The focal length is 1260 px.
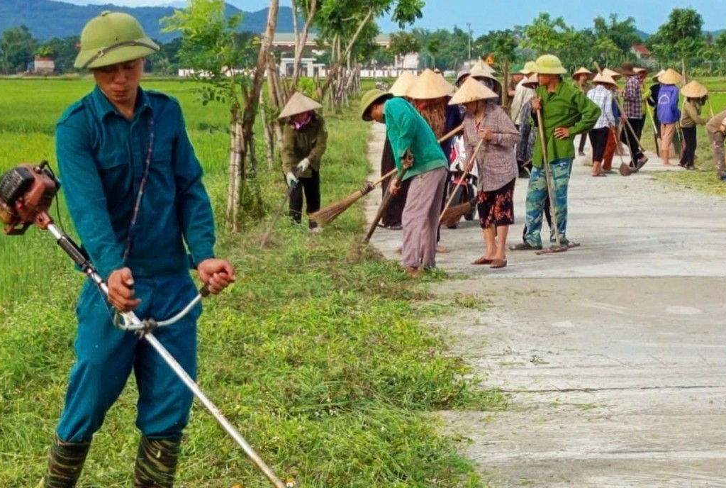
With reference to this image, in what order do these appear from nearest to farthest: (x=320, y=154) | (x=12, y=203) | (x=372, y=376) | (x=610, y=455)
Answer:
1. (x=12, y=203)
2. (x=610, y=455)
3. (x=372, y=376)
4. (x=320, y=154)

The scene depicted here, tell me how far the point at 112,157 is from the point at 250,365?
8.54 feet

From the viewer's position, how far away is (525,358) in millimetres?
7289

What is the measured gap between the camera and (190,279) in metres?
4.52

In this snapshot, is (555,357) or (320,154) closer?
(555,357)

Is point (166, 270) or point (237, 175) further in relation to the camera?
point (237, 175)

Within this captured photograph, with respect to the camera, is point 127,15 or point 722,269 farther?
point 722,269

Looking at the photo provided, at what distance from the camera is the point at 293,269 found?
9.87m

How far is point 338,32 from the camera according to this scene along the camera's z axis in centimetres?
2790

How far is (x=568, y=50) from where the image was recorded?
7298 cm

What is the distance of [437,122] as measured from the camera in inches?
500

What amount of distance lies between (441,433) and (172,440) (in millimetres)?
1702

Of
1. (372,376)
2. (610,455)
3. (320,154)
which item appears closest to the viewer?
(610,455)

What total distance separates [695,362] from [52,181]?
4166 millimetres

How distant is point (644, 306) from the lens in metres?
8.83

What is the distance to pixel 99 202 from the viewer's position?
13.7ft

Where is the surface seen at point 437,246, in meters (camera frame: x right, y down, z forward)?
(0.72, 0.02, 12.14)

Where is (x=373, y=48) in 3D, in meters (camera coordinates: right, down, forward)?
(0.41, -7.27, 46.85)

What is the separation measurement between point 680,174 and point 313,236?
9778mm

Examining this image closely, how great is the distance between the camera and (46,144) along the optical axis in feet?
75.6

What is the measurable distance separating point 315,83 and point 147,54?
74.6 feet

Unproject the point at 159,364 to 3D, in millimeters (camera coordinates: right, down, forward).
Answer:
(-704, 416, 4405)

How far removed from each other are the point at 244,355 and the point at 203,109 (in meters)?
33.3
